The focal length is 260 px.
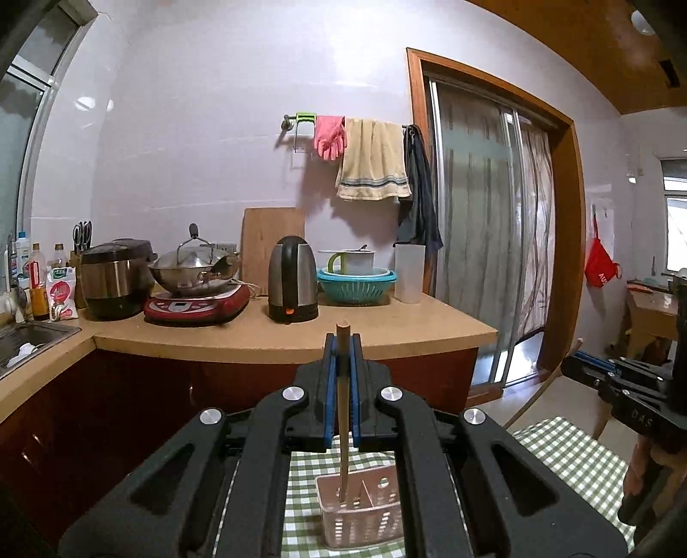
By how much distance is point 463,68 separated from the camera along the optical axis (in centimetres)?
106.9

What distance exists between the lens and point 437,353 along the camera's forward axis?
628 millimetres

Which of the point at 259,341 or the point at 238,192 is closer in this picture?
the point at 259,341

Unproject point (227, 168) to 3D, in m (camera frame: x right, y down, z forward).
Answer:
(-0.502, -0.473, 1.002)

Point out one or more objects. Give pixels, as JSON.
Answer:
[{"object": "green-checked desk", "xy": [567, 455]}, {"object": "pink slotted basket", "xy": [363, 515]}]

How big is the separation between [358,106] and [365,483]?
1.315m

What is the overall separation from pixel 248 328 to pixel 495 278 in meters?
1.583

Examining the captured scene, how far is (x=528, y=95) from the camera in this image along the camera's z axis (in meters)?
1.174

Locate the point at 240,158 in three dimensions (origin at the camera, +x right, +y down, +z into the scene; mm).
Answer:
(-445, -515, 1005)

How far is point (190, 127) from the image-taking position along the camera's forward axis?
0.937m

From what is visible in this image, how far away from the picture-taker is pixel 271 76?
3.141 ft

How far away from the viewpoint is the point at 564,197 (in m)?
1.479

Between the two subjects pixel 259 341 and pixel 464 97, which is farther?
pixel 464 97

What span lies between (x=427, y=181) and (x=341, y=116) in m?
0.487

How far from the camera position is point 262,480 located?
0.043 m

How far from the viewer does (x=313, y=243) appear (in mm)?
1107

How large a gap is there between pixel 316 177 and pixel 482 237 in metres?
1.123

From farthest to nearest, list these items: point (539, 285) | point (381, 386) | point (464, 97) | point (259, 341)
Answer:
point (539, 285) → point (464, 97) → point (259, 341) → point (381, 386)
